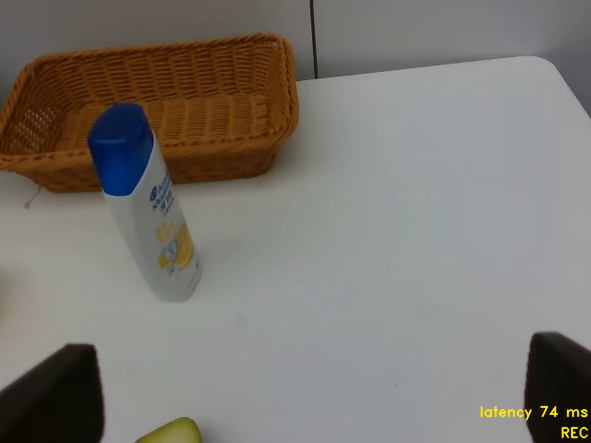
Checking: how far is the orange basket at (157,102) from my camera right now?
687 millimeters.

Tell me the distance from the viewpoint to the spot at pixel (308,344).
437 millimeters.

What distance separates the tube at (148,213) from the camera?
392 millimeters.

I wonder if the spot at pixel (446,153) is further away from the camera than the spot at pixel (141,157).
Yes.

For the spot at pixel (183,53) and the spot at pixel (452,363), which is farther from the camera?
The spot at pixel (183,53).

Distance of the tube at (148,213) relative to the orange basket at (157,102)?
333 millimeters.

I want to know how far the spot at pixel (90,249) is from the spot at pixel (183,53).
264 millimeters.

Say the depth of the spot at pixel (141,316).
470 millimeters.

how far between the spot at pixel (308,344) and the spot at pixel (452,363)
107 millimeters.

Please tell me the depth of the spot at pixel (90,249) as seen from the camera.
529 millimeters.

